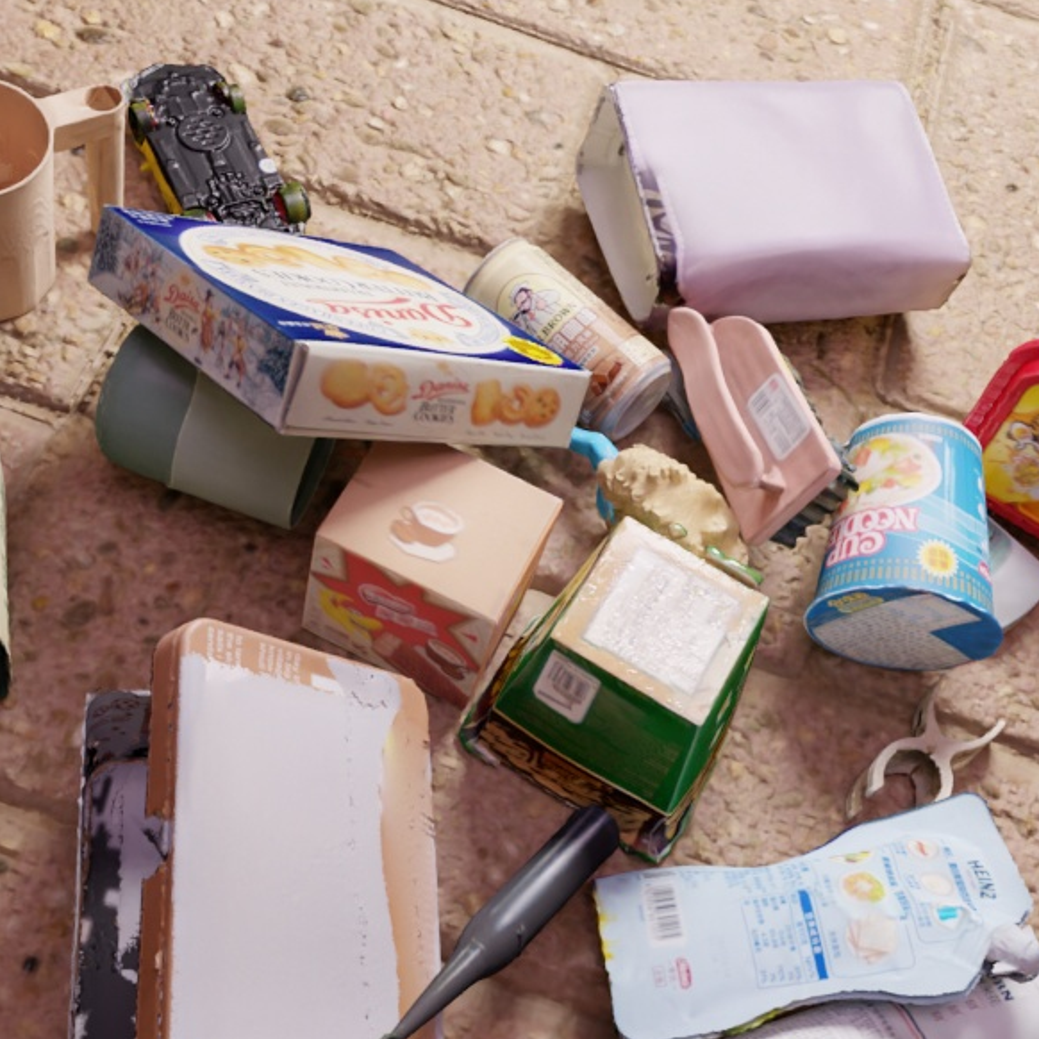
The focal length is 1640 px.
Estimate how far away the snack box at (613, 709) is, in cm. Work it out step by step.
Edge pixels: (709, 561), (556, 798)
Physical span parallel to the image plane ≈ 13.3 cm
Apparent span = √((709 − 556)² + (798 − 561)²) = 282 px
Depth = focal length × physical span / apparent span = 1640 × 13.3 / 282 = 77.3 cm
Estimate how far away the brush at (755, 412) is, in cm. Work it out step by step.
Edge pixels: (673, 308), (775, 537)
Physical span parallel to the image plane ≈ 13.2 cm
Apparent span = √((775 − 673)² + (537 − 308)²) = 251 px
Depth = focal length × physical span / apparent span = 1640 × 13.2 / 251 = 86.2 cm
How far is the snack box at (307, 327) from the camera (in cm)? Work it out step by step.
Edge pixels: (104, 295), (590, 378)
Physical span parallel to the image plane ≈ 24.0 cm
Apparent span = √((590 − 104)² + (378 − 295)²) = 493 px
Depth = focal length × physical span / apparent span = 1640 × 24.0 / 493 = 79.8 cm
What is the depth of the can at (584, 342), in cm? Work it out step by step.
Edge pixels: (480, 263), (651, 414)
Physical span parallel to the image plane ≈ 12.6 cm
Apparent span = √((651 − 480)² + (414 − 263)²) = 228 px
Depth = focal length × physical span / apparent span = 1640 × 12.6 / 228 = 90.6 cm
